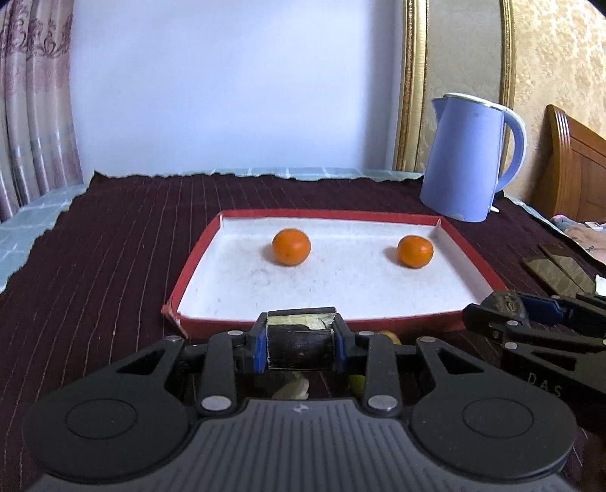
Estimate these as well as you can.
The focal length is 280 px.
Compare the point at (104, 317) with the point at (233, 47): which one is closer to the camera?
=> the point at (104, 317)
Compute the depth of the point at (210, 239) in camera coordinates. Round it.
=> 32cm
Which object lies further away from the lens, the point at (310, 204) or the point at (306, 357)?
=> the point at (310, 204)
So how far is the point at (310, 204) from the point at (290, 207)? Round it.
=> 4cm
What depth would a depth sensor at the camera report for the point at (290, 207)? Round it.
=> 46cm
